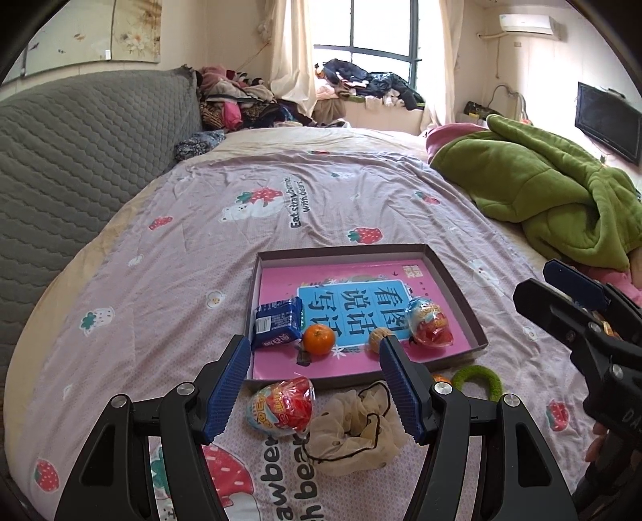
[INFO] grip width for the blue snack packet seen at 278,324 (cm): 6.4
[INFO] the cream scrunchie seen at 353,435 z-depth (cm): 19.4
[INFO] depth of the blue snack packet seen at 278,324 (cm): 29.7
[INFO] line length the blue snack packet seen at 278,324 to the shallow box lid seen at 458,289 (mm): 277
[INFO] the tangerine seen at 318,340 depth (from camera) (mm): 288
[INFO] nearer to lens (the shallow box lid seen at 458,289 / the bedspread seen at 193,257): shallow box lid
